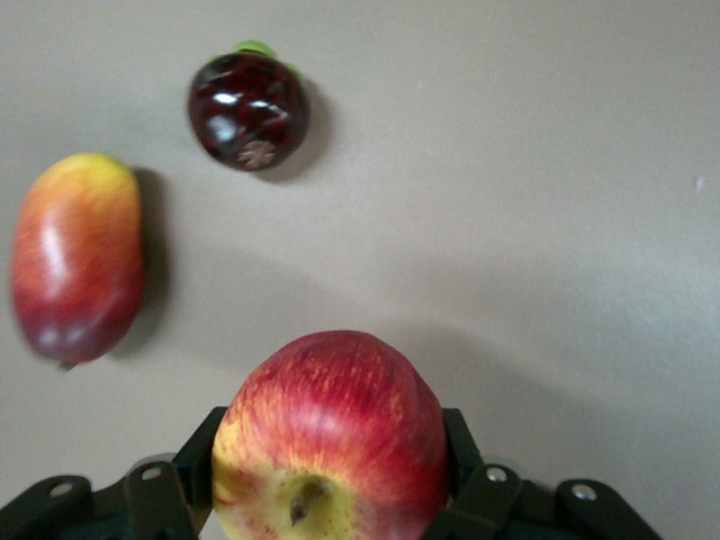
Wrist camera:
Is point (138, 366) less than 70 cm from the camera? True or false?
true

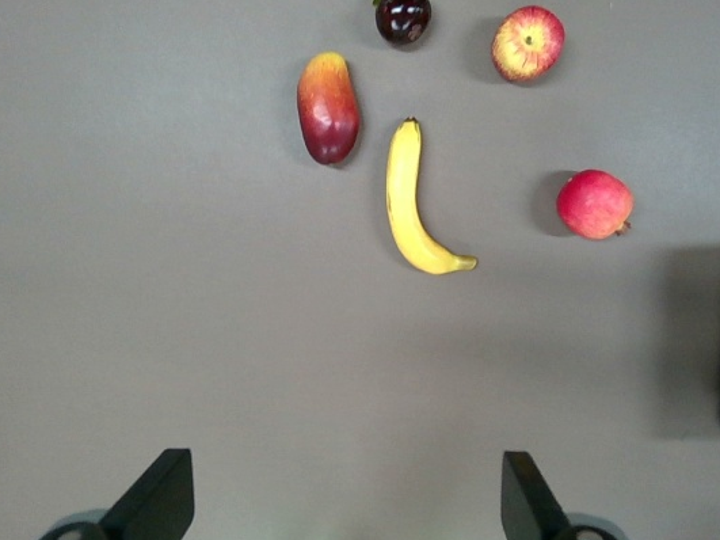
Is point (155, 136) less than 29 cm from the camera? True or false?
false

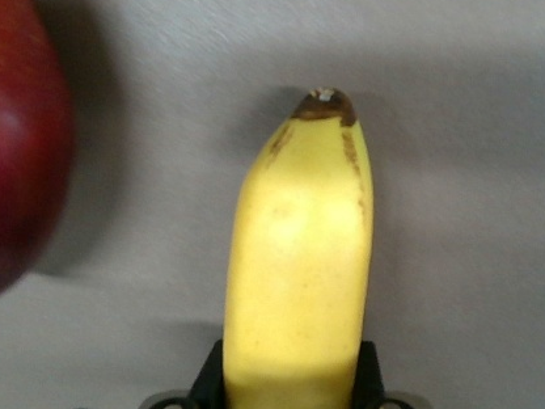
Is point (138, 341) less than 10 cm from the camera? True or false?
false

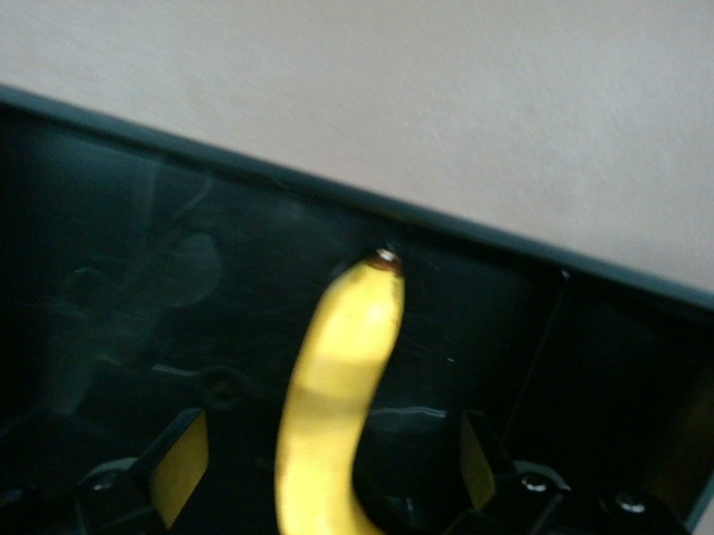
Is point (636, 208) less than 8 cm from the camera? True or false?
false

